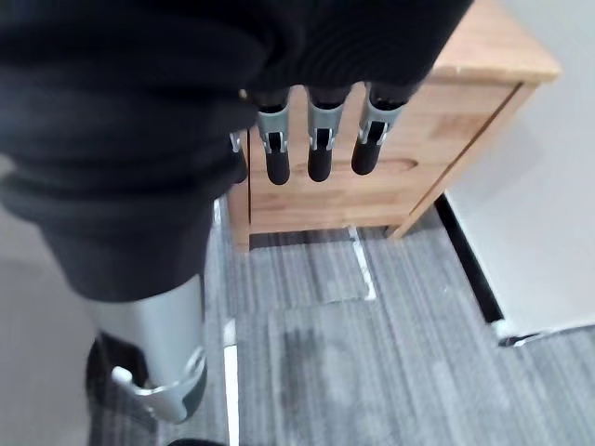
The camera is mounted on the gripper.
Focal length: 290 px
- What is the Euclidean distance between pixel (363, 72) and pixel (125, 370)?
[A] 5.4 cm
[B] 9.8 cm
- [B] 9.8 cm
- Compute the depth of pixel (125, 370) in camera coordinates.
[A] 7.9 cm
[B] 17.0 cm
- [A] 7.9 cm
- how far away is pixel (312, 129) from the camera in this shot
[A] 3.3 cm
[B] 15.1 cm
[C] 1.5 cm
[D] 7.0 cm
- [B] 15.1 cm
- How far off is pixel (363, 72) from whoever took this picture?
[A] 7.2 cm
[B] 19.1 cm
[C] 31.2 cm
[D] 11.7 cm
- [A] 7.2 cm
- Can you tell me whether pixel (333, 111) or pixel (399, 342) is closer to the camera?
[A] pixel (333, 111)
[B] pixel (399, 342)
- [A] pixel (333, 111)
- How far is pixel (399, 342) located from pixel (402, 426)?
[A] 25.1 cm
[B] 14.9 cm
- [B] 14.9 cm
- What's the depth of pixel (402, 426) in this frame?
[A] 77.6 cm
[B] 53.6 cm
[C] 37.0 cm
[D] 25.6 cm
- [B] 53.6 cm
